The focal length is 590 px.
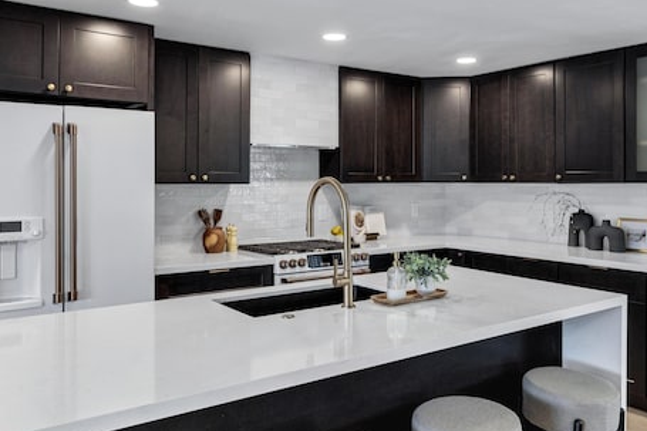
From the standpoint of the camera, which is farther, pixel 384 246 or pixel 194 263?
pixel 384 246

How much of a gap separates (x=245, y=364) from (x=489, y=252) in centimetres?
335

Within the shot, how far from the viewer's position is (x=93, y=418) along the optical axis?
1.31 meters

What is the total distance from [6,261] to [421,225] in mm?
3636

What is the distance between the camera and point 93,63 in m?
3.37

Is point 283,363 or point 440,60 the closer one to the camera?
point 283,363

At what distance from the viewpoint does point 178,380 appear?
4.92 ft

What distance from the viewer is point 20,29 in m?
3.17

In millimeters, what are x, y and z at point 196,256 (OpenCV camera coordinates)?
(-873, 284, 4172)

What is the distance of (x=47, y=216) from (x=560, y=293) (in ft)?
8.35

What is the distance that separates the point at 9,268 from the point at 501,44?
3285 millimetres

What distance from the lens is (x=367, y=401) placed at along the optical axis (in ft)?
6.84

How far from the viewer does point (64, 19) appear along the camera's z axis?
3.28 meters

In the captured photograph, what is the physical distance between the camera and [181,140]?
4023 millimetres

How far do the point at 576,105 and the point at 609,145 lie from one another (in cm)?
41

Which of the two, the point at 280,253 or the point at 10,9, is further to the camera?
the point at 280,253

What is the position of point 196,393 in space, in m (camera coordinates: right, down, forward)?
(-0.30, 0.42, 1.42)

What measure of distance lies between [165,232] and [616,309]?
120 inches

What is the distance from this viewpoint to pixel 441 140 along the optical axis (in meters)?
5.19

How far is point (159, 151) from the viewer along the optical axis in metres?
3.95

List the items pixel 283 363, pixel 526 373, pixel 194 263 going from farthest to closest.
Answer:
1. pixel 194 263
2. pixel 526 373
3. pixel 283 363

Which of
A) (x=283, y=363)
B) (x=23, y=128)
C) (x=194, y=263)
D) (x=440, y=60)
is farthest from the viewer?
(x=440, y=60)

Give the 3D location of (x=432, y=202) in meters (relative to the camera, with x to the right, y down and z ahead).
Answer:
(1.08, -0.13, 5.74)
